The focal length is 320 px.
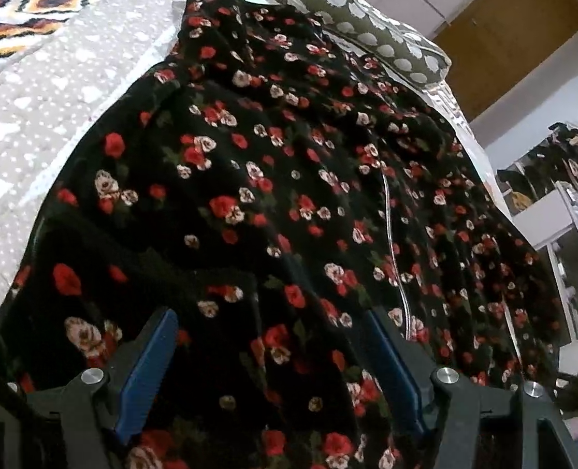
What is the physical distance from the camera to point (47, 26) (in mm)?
171

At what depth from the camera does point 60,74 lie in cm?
16.1

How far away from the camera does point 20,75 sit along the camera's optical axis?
14.1cm

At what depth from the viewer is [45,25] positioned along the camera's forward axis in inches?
6.71

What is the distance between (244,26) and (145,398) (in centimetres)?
33.7

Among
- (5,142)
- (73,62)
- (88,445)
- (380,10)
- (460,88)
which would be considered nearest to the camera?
(88,445)

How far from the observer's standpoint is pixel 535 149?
1798mm

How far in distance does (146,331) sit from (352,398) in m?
0.117

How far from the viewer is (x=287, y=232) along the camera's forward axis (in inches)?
8.16

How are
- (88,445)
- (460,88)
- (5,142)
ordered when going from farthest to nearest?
1. (460,88)
2. (5,142)
3. (88,445)

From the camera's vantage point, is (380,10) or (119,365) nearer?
(119,365)

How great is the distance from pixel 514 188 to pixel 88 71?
8.345 feet

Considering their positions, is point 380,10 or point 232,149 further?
point 380,10

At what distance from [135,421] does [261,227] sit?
0.434 ft

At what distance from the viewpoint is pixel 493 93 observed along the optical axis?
2518 mm

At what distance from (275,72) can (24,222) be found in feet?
0.841

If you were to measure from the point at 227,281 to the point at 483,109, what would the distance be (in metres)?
3.526

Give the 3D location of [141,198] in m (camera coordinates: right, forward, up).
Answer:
(-0.080, 0.159, 0.019)

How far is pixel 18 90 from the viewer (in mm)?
137

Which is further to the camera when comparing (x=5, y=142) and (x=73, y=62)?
(x=73, y=62)

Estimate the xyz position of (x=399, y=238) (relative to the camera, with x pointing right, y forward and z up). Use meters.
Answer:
(0.098, 0.272, -0.004)

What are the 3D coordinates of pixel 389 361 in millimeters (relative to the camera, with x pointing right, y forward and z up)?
(30, 86, -37)

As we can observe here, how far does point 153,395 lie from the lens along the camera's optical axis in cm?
7.9
